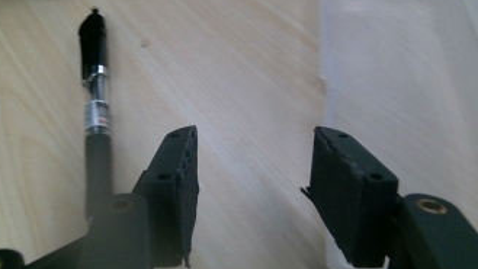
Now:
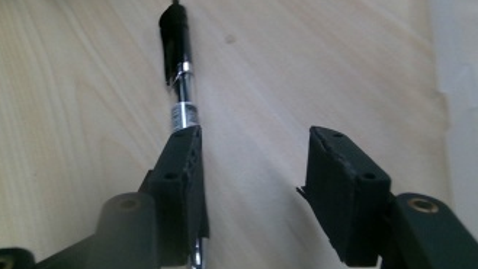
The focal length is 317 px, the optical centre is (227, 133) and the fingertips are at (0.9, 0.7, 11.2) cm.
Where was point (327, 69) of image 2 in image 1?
[229, 65]
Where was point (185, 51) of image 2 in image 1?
[100, 55]
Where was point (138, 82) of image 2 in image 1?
[59, 86]
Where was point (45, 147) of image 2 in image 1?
out of view
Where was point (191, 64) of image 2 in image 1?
[106, 67]
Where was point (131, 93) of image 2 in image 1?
[52, 97]
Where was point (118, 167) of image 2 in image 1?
[37, 163]
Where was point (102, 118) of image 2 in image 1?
[24, 120]
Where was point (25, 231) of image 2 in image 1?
out of view
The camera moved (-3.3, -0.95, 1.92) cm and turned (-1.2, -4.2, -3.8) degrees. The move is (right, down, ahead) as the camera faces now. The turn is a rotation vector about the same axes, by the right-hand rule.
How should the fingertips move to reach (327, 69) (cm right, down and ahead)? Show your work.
Match in image 1: (229, 65)
Lens distortion: small
Without the rotation = (229, 65) rotated by (1.2, 4.2, 3.8) degrees = (257, 59)
Shift in x = 257 - 327 = -70 px
Pixels from centre = 257 - 227 = 30 px
Depth = (focal length · move right - pixels from centre · move ahead) / shift = (317 · (-3.3) - 30 · 1.92) / (-70) = (-1046.1 - 57.6) / (-70) = -1103.7 / (-70) = 15.8 cm
Right of the camera = (x - centre x) · depth / focal length = (327 - 227) · 15.8 / 317 = 5.0 cm
Down from the camera = (y - centre y) · depth / focal length = (69 - 133) · 15.8 / 317 = -3.2 cm
From the fingertips = (right, down, depth) - fingertips = (5.0, -3.2, 15.8) - (0.9, 0.7, 11.2) = (4.1, -3.9, 4.6) cm
Would closing now pinch that exact spot? no
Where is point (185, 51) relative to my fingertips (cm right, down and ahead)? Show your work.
Match in image 1: (100, 55)
Lens distortion: small
Without the rotation = (100, 55) rotated by (1.2, 4.2, 3.8) degrees = (131, 43)
Shift in x = 131 - 185 = -54 px
Pixels from centre = 131 - 227 = -96 px
Depth = (focal length · move right - pixels from centre · move ahead) / shift = (317 · (-3.3) - (-96) · 1.92) / (-54) = (-1046.1 - (-184.32)) / (-54) = -861.78 / (-54) = 16.0 cm
Right of the camera = (x - centre x) · depth / focal length = (185 - 227) · 16.0 / 317 = -2.1 cm
Down from the camera = (y - centre y) · depth / focal length = (51 - 133) · 16.0 / 317 = -4.1 cm
From the fingertips = (right, down, depth) - fingertips = (-2.1, -4.1, 16.0) - (0.9, 0.7, 11.2) = (-3.0, -4.8, 4.8) cm
Would closing now pinch that exact spot? no
